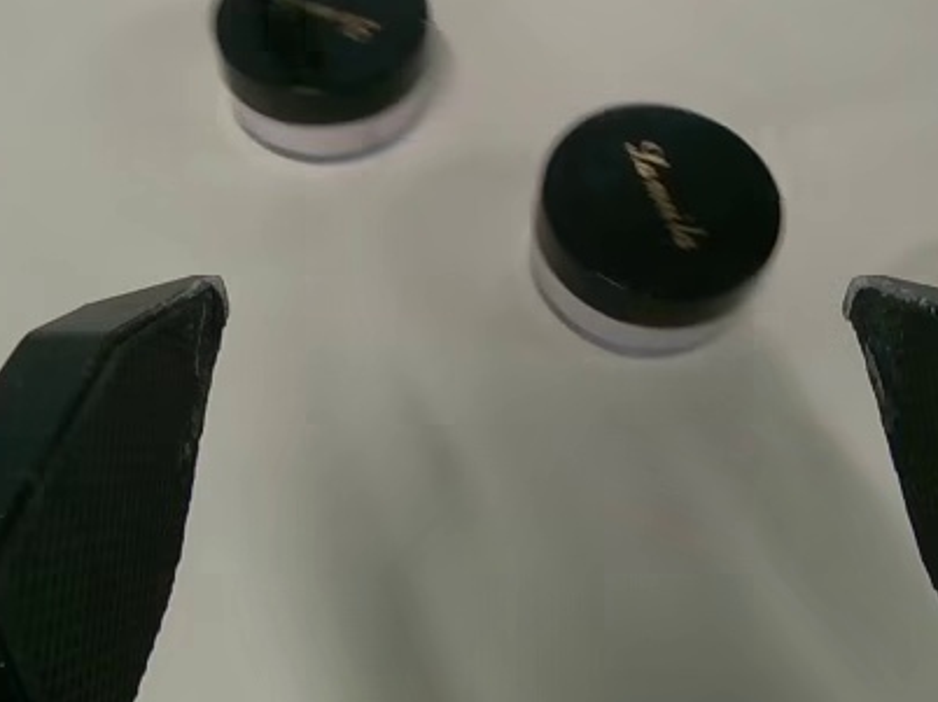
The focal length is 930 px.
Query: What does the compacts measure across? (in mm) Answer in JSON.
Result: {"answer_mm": 51}
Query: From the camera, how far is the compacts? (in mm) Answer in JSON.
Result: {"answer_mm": 195}
